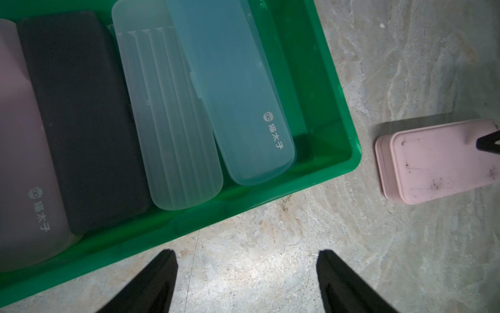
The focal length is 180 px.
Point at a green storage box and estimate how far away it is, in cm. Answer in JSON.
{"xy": [297, 52], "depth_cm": 21.6}
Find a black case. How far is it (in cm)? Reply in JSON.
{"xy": [66, 41], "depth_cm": 16.8}
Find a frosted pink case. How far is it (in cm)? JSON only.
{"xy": [433, 164], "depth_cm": 23.2}
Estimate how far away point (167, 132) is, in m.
0.183
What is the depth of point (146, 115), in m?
0.180
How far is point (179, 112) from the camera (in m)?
0.187
